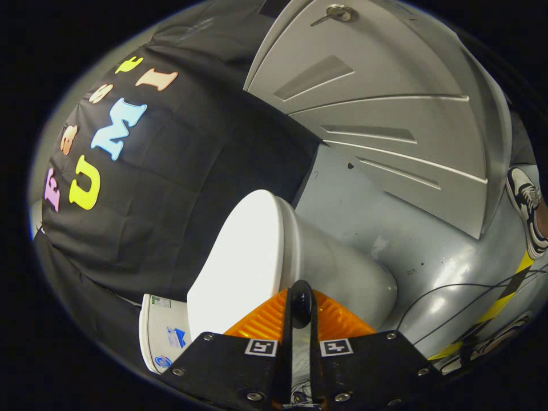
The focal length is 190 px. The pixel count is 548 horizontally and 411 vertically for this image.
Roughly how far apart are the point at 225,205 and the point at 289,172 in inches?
16.71

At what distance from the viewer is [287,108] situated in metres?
0.326

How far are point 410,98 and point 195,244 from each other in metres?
1.073

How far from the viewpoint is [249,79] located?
0.263m

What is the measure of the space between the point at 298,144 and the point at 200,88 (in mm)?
733

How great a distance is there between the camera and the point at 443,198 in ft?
0.702

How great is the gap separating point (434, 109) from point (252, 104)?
104.5cm

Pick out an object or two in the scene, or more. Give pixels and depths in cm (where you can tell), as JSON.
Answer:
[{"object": "bowl", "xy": [339, 274]}, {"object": "tank", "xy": [160, 334]}, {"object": "toilet lid", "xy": [240, 262]}, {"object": "grey panelled door", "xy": [379, 103], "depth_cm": 13.5}]

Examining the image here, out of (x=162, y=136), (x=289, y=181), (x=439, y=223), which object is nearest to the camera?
(x=439, y=223)

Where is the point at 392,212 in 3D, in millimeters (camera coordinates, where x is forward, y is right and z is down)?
(471, 345, 19)

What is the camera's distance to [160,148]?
0.803m

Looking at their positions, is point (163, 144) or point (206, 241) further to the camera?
point (206, 241)

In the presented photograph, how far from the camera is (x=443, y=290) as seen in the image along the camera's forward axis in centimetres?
24.2

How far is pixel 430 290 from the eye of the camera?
0.276 meters

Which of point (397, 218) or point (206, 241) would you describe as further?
point (206, 241)

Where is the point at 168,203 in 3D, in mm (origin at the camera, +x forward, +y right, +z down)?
(868, -557, -18)

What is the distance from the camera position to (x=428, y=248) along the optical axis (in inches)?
12.87

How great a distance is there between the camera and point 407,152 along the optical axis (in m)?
0.188
